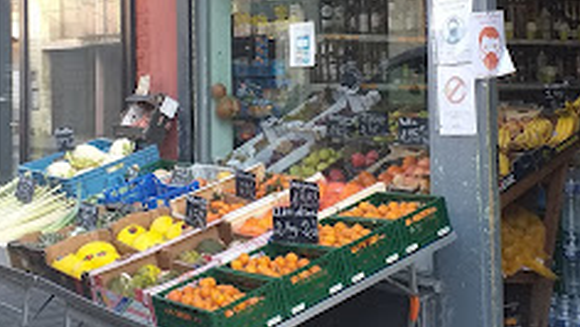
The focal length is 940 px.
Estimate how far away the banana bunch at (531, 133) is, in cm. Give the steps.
Edge pixels: (515, 136), (551, 136)
Real span ≈ 19.8 cm
Span in pixels = 551 − 515 = 36 px
Depth = focal length × real span ÷ span in pixels = 940 × 19.8 ÷ 36 = 517.0 cm
